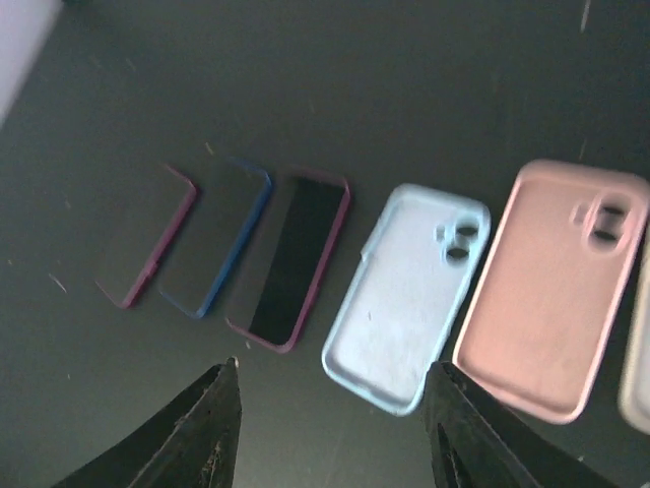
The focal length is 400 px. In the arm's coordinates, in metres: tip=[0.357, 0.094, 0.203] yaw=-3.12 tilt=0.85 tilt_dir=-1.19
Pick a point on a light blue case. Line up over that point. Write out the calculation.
Light blue case: pixel (409, 285)
Going straight down, the gripper lands at: (439, 382)
Offset right in the image ≈ -0.016 m
Offset up in the image ≈ 0.067 m
Image right, in the arm's axes = (cos(yaw), sin(yaw)) = (cos(-3.12), sin(-3.12)) = (-1.000, -0.022)
Image up, in the arm's axes = (-sin(yaw), cos(yaw)) = (0.022, -1.000)
Move = offset right × image right + offset up × image up = -0.016 × (-1.000, -0.022) + 0.067 × (0.022, -1.000) = (0.017, -0.067) m
Goal = tip + move = (0.357, 0.094) + (0.017, -0.067) = (0.374, 0.027) m
Distance to move = √(0.017² + (-0.067)²) = 0.069 m
Lined up to begin with (within 0.02 m)? 0.069 ≥ 0.02, so no
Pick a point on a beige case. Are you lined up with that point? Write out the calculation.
Beige case: pixel (531, 343)
Going straight down, the gripper lands at: (439, 382)
Offset right in the image ≈ 0.059 m
Offset up in the image ≈ 0.023 m
Image right, in the arm's axes = (cos(yaw), sin(yaw)) = (cos(-3.12), sin(-3.12)) = (-1.000, -0.022)
Image up, in the arm's axes = (-sin(yaw), cos(yaw)) = (0.022, -1.000)
Move = offset right × image right + offset up × image up = 0.059 × (-1.000, -0.022) + 0.023 × (0.022, -1.000) = (-0.058, -0.024) m
Goal = tip + move = (0.357, 0.094) + (-0.058, -0.024) = (0.299, 0.070) m
Distance to move = √((-0.058)² + (-0.024)²) = 0.063 m
Lined up (within 0.02 m)? 0.063 ≥ 0.02, so no
